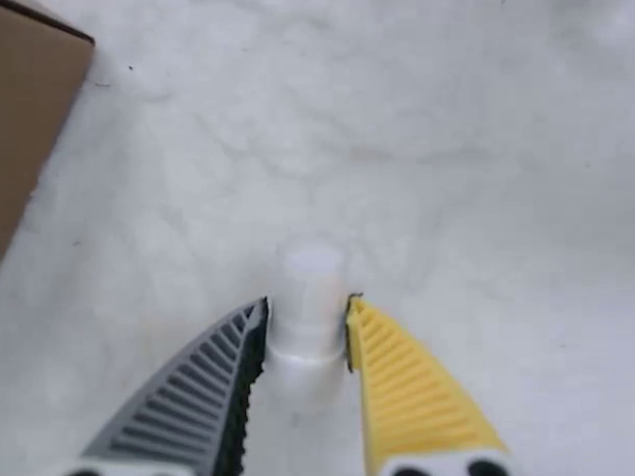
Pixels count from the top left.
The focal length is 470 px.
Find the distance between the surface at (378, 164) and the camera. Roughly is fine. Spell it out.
Sixteen centimetres
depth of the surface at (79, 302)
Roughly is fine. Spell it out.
Eighteen centimetres
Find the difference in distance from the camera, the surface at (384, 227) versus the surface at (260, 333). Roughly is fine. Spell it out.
Four centimetres
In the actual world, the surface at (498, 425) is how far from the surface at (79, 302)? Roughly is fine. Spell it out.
Sixteen centimetres
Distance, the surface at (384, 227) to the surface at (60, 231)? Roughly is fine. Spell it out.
Twelve centimetres
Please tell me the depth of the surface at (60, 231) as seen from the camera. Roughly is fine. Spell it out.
Eighteen centimetres
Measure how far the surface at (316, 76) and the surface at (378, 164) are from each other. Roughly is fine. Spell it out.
Four centimetres
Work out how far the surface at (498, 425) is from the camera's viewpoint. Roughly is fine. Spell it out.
Sixteen centimetres
